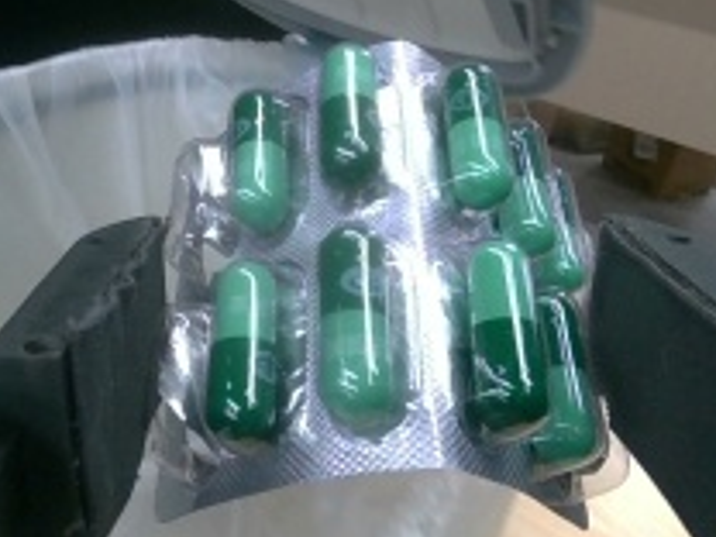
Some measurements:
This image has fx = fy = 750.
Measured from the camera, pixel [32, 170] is 0.27 meters away.
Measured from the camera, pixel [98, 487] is 0.07 meters away.
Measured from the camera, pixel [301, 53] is 0.29 meters away.
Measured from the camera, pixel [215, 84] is 0.30 meters away.
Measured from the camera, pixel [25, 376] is 0.07 meters away.
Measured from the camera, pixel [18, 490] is 0.07 meters away.
